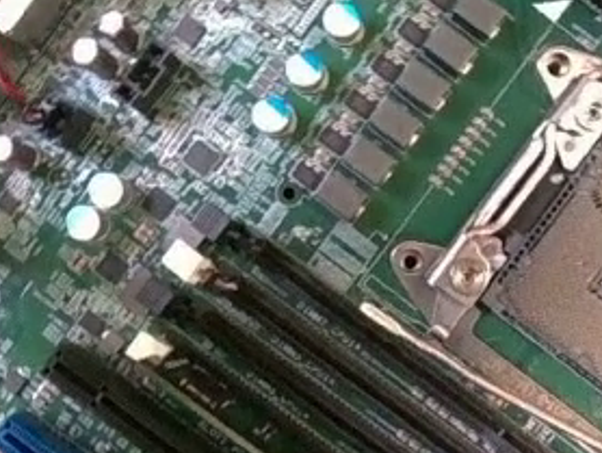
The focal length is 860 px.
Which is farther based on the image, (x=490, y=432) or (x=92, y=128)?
(x=92, y=128)

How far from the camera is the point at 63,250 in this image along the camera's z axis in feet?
0.683

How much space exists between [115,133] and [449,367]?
0.312 feet

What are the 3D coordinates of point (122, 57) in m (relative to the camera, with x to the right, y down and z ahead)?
(-0.041, -0.038, 0.207)

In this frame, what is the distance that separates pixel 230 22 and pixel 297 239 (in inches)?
2.05

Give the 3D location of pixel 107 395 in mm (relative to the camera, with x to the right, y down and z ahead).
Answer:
(-44, 38, 194)

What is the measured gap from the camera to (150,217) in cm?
20.6

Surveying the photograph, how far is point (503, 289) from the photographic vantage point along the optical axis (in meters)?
0.192

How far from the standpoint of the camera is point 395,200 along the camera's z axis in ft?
0.653

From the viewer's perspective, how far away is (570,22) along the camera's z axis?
197 millimetres

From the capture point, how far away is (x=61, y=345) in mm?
202

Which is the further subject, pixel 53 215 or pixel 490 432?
pixel 53 215

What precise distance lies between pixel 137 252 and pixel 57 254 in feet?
0.063

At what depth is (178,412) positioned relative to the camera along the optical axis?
202mm

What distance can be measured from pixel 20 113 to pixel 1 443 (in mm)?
77

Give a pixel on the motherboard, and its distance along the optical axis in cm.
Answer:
[347,196], 19.4 cm

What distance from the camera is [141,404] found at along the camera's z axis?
7.76 inches
